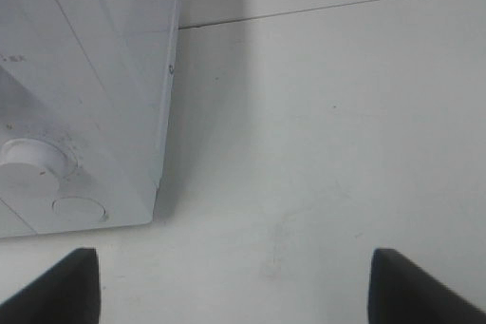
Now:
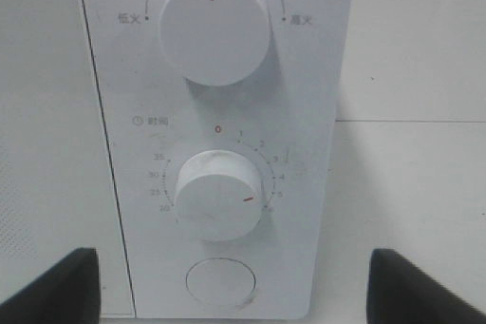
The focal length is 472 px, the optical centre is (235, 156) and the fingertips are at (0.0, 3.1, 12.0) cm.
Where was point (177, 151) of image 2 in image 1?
out of view
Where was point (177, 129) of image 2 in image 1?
out of view
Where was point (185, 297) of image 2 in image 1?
[61, 220]
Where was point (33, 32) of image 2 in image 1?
out of view
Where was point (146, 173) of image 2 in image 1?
out of view
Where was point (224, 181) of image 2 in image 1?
[18, 166]
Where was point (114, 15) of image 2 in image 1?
out of view
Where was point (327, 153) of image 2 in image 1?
[98, 130]
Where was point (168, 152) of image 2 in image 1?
out of view
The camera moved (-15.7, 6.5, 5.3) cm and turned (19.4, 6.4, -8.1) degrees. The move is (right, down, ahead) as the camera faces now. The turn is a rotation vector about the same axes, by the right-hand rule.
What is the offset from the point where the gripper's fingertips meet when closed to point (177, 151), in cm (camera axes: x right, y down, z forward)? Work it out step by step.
Same point in image 1: out of view, so can't triangulate
Estimated depth: about 20.8 cm
Right of the camera = (x - centre x) * depth / focal length = (177 - 235) * 20.8 / 472 = -2.6 cm
Down from the camera = (y - centre y) * depth / focal length = (151 - 156) * 20.8 / 472 = -0.2 cm
Offset = (right, down, depth) - fingertips = (-2.6, -0.2, 20.8) - (0.0, 3.1, 12.0) = (-2.6, -3.3, 8.8) cm
Between the fingers? no
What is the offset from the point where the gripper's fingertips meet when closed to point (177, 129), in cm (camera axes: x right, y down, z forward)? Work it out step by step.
Same point in image 1: out of view, so can't triangulate
Estimated depth: about 20.2 cm
Right of the camera = (x - centre x) * depth / focal length = (177 - 235) * 20.2 / 472 = -2.5 cm
Down from the camera = (y - centre y) * depth / focal length = (129 - 156) * 20.2 / 472 = -1.2 cm
Offset = (right, down, depth) - fingertips = (-2.5, -1.2, 20.2) - (0.0, 3.1, 12.0) = (-2.5, -4.3, 8.2) cm
Between the fingers? no
